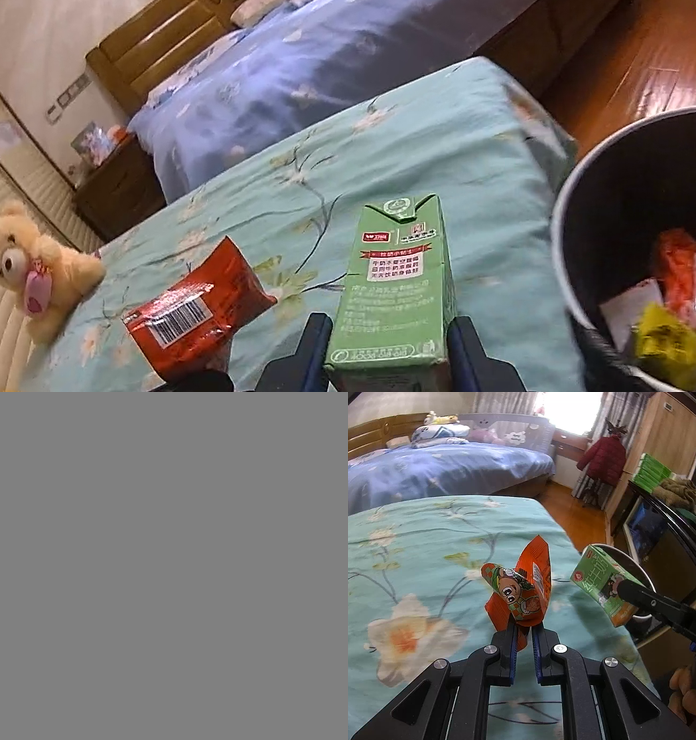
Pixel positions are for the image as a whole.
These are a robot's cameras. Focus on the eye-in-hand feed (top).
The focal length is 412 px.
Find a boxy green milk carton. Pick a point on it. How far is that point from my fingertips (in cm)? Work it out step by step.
Where the fingertips would meet: pixel (387, 335), depth ≈ 12.9 cm
Boxy green milk carton: pixel (395, 297), depth ≈ 11.8 cm
Ahead = object depth - fingertip depth = 11.8 - 12.9 = -1.1 cm
Right of the fingertips ≈ 0.2 cm
Down from the fingertips ≈ -1.5 cm
Total distance = √(ahead² + right² + down²) = √((-1.1)² + 0.2² + (-1.5)²) = 1.9 cm
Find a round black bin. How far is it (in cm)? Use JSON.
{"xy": [577, 243], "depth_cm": 22.1}
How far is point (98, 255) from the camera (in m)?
0.620
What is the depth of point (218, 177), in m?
0.506
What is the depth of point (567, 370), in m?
0.143
